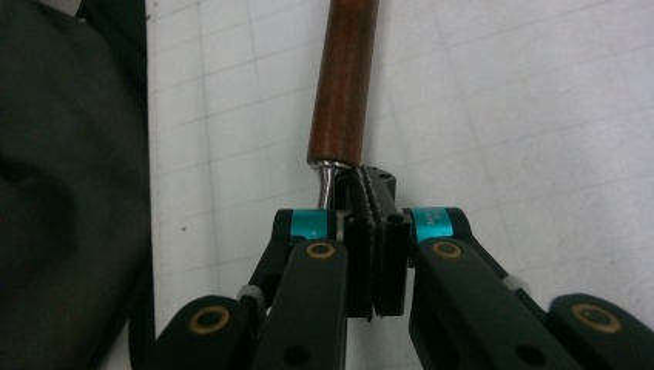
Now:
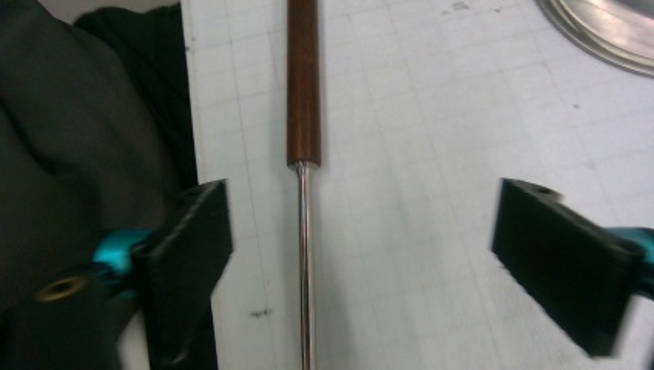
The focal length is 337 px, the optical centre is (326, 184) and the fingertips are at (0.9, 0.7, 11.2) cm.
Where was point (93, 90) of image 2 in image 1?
[71, 81]
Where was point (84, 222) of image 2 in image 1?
[49, 234]
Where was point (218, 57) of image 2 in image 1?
[182, 25]
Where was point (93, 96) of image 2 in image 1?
[71, 88]
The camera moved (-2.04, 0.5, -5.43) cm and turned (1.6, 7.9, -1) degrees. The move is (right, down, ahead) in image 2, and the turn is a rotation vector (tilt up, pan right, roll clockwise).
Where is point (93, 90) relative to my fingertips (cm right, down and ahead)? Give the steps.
In image 1: (71, 81)
Lens distortion: small
With the camera's turn undone = (71, 81) rotated by (-1.6, -7.9, 1) degrees = (-6, 74)
Disparity in x = -6 - 93 = -99 px
Pixels from centre = -6 - 326 = -332 px
Depth = (focal length * move right - pixels from centre * move ahead) / disparity = (337 * (-2.04) - (-332) * (-5.43)) / (-99) = (-687.48 - 1802.76) / (-99) = -2490.24 / (-99) = 25.2 cm
Right of the camera ~ -17.7 cm
Down from the camera ~ -7.2 cm
Offset = (right, down, depth) - fingertips = (-17.7, -7.2, 25.2) - (0.9, 0.7, 11.2) = (-18.6, -7.9, 14.0) cm
Between the fingers? no
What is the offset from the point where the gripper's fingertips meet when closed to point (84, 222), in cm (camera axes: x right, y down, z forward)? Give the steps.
In image 1: (49, 234)
Lens distortion: small
With the camera's turn undone = (49, 234) rotated by (-1.6, -7.9, 1) degrees = (-42, 245)
Disparity in x = -42 - 84 = -126 px
Pixels from centre = -42 - 326 = -368 px
Depth = (focal length * move right - pixels from centre * move ahead) / disparity = (337 * (-2.04) - (-368) * (-5.43)) / (-126) = (-687.48 - 1998.24) / (-126) = -2685.72 / (-126) = 21.3 cm
Right of the camera ~ -15.5 cm
Down from the camera ~ 2.5 cm
Offset = (right, down, depth) - fingertips = (-15.5, 2.5, 21.3) - (0.9, 0.7, 11.2) = (-16.4, 1.8, 10.1) cm
Between the fingers? no
